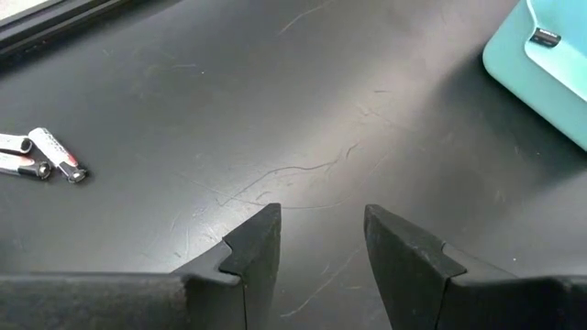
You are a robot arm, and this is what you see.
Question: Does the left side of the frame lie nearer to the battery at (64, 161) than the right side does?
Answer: yes

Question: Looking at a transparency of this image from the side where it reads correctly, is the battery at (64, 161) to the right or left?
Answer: left

